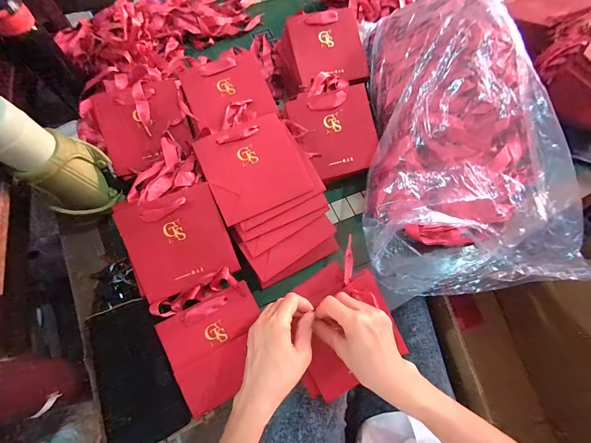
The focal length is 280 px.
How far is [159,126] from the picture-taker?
488 millimetres

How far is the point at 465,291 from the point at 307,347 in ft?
0.920

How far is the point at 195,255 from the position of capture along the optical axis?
41.9 centimetres

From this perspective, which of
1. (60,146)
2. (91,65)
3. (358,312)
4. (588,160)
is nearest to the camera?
(358,312)

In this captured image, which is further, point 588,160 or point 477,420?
point 588,160

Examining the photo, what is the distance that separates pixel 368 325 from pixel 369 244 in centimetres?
14.8

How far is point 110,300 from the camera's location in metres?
0.454

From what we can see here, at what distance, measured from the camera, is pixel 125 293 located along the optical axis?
448mm

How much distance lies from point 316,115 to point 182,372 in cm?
44.1

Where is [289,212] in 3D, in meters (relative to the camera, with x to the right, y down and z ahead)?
(-0.009, -0.013, 0.427)

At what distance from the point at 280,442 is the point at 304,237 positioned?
299 millimetres

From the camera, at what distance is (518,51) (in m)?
0.455

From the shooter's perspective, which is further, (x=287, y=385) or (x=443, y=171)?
(x=443, y=171)

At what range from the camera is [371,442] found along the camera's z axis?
438mm

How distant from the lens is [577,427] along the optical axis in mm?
716

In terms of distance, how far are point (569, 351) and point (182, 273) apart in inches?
36.60

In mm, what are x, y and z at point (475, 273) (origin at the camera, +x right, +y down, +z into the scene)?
(287, 82, 450)

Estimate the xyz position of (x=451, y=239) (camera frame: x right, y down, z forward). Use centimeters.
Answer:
(25.1, 2.9, 45.4)

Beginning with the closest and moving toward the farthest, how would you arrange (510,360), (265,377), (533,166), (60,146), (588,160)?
(265,377) < (60,146) < (533,166) < (588,160) < (510,360)

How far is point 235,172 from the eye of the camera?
41.8cm

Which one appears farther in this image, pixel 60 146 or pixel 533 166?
pixel 533 166

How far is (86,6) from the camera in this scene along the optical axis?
81.0 cm

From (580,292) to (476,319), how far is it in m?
0.302
